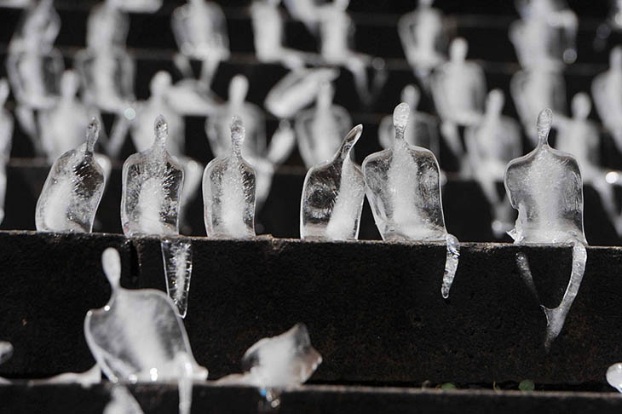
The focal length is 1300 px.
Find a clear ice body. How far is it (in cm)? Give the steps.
Pixel: (152, 189)
Endpoints: (146, 233), (160, 116)
Span in the image = sqrt((160 - 146)^2 + (233 - 116)^2) = 118 px
Physical span: about 10.7 cm
Distance from the camera = focal length * physical span / span in the image = 1300 * 10.7 / 118 = 117.9 cm
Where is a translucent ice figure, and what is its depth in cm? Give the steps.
Pixel: (548, 211)
Endpoints: (539, 114), (558, 334)
Span in the image = sqrt((558 - 539)^2 + (334 - 114)^2) = 221 px
Physical span: about 20.2 cm
Distance from the camera = focal length * physical span / span in the image = 1300 * 20.2 / 221 = 118.8 cm
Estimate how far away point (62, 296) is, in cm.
110.7
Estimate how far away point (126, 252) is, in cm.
111.7
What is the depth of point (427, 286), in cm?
112.5
